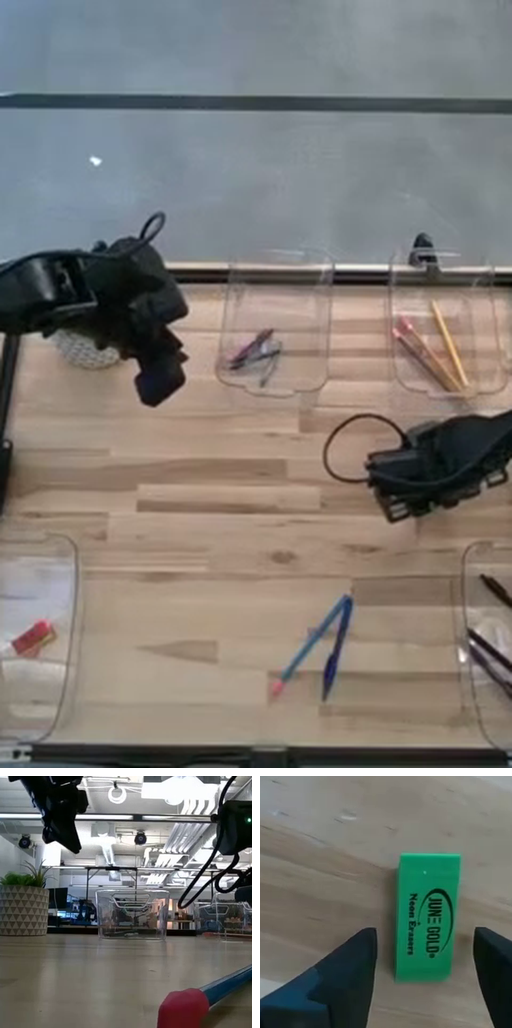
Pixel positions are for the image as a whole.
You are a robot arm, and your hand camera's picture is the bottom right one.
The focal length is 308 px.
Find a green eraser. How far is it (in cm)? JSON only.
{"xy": [428, 915], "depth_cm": 10.0}
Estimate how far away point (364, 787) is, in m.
0.093
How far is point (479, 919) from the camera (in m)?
0.111
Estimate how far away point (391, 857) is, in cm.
10.1
